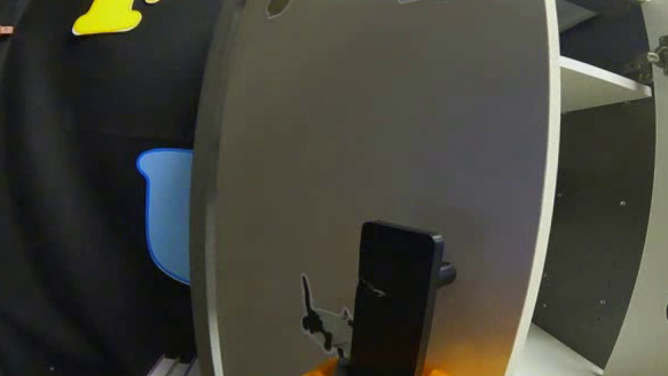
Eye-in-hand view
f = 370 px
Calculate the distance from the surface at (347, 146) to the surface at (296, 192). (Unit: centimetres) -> 4.8
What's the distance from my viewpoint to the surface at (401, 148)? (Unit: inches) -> 5.9
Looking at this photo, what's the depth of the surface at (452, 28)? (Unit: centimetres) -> 13.2
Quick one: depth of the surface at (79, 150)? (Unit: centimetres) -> 64.0
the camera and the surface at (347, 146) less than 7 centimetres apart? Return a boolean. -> False
